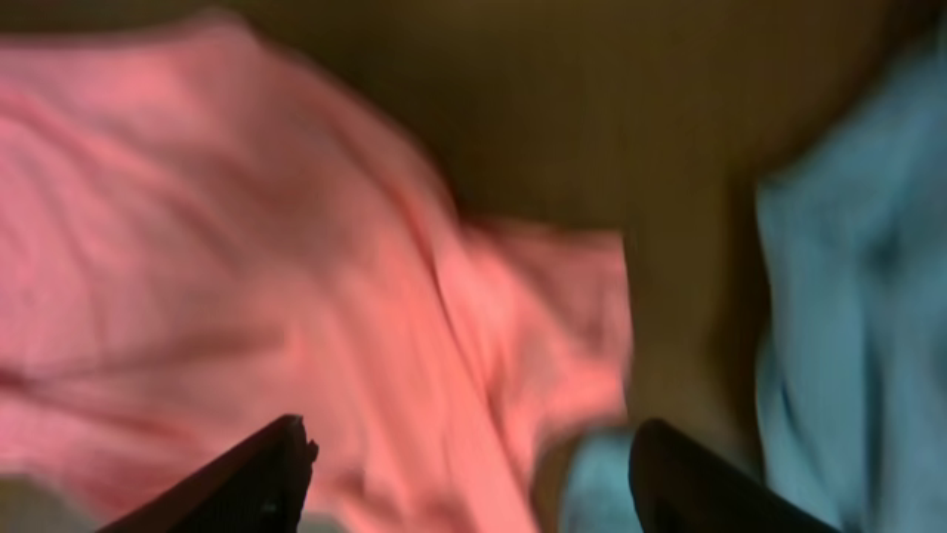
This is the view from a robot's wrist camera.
> For alignment with the grey-blue garment at (853, 209), how should the TCP move sideways and vertically in the tool frame?
Right 15.9 cm and up 1.0 cm
